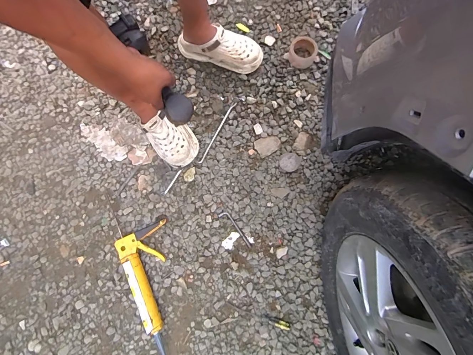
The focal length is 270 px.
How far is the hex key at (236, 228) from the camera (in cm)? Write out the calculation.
Endpoints: (219, 212), (251, 245)
Real size ≈ 14.5 cm
Apparent size = √((251 − 219)² + (245 − 212)²) = 46 px
Distance = focal length × real size ÷ apparent size = 270 × 14.5 ÷ 46 = 85.1 cm
